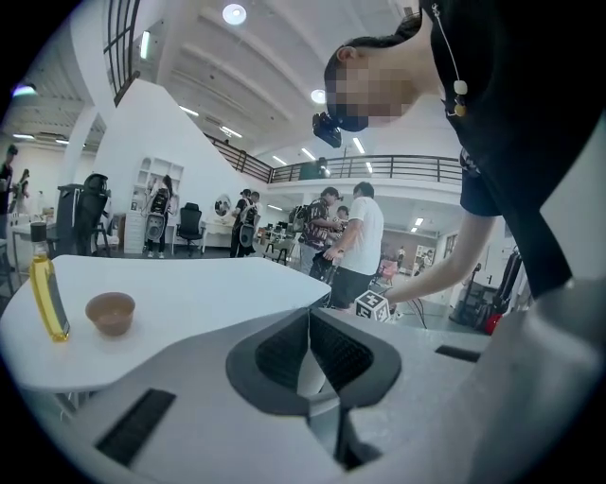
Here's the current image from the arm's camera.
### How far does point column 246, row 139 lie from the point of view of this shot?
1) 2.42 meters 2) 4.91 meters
2) 4.91 meters

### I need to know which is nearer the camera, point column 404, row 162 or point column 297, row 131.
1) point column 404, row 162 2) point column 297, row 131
1) point column 404, row 162

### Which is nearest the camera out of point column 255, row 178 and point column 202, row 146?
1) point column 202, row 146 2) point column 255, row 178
1) point column 202, row 146

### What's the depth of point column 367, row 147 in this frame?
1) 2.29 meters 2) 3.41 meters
2) 3.41 meters

